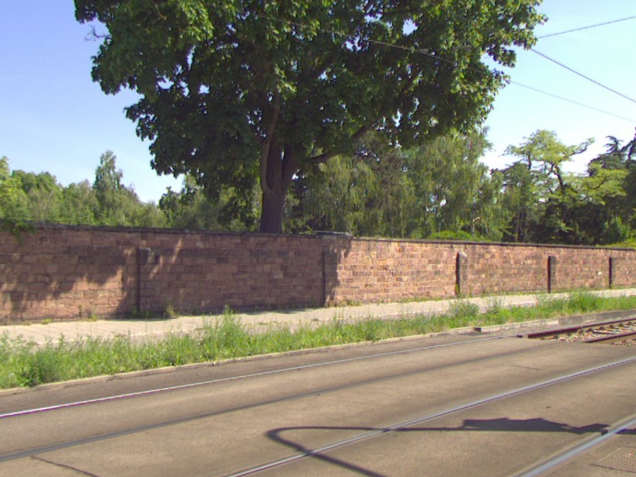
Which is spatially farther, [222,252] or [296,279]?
[296,279]

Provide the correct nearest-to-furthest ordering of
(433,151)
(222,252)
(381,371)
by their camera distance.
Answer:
(381,371) < (222,252) < (433,151)

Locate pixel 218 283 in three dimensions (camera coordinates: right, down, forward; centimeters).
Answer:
(-252, 111, 1703)

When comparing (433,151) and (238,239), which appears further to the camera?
(433,151)

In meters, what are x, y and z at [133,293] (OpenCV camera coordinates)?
(-4.18, 1.19, 15.19)

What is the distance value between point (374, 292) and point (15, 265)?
11.3m

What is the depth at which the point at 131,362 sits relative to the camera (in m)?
8.65

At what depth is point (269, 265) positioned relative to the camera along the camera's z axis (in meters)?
18.2

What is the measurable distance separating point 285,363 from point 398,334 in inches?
147

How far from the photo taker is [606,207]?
6554 centimetres

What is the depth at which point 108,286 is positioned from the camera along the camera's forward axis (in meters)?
14.9

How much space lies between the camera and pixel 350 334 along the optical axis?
11723mm

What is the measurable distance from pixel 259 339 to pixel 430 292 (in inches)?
538

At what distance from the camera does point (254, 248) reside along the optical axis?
17.9 meters

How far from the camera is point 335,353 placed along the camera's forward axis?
417 inches

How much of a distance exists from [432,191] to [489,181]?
6.00 metres

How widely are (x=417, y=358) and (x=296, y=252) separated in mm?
9268

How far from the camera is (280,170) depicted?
1950 centimetres

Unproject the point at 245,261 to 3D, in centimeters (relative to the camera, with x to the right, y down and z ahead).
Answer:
(-189, 57, 1768)

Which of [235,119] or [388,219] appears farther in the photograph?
[388,219]

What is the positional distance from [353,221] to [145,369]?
6523 centimetres

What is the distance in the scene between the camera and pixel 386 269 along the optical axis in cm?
2191

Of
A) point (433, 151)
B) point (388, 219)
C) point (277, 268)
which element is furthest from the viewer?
point (388, 219)
